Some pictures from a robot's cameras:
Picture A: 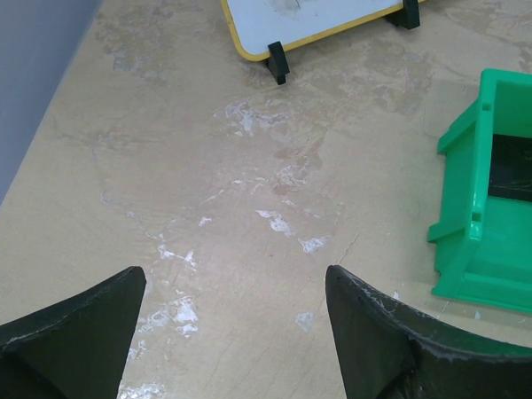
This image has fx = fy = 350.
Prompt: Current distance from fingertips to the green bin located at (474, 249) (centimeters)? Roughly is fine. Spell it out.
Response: Nineteen centimetres.

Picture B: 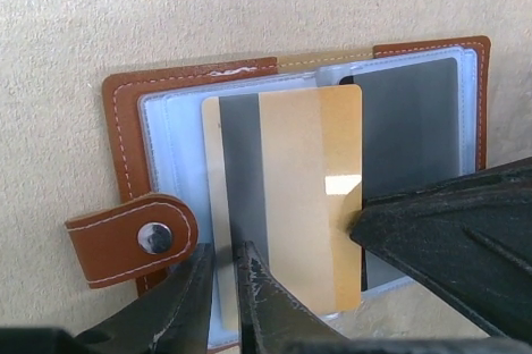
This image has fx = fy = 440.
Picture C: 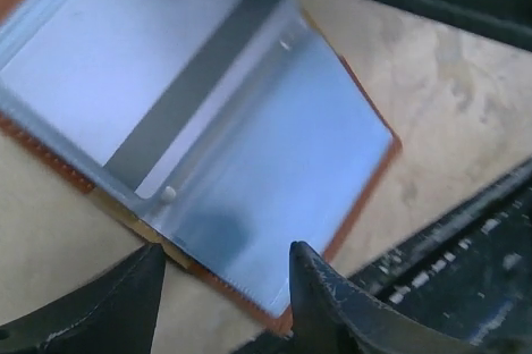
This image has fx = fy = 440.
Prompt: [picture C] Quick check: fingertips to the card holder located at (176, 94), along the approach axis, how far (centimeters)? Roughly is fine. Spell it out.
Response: Three centimetres.

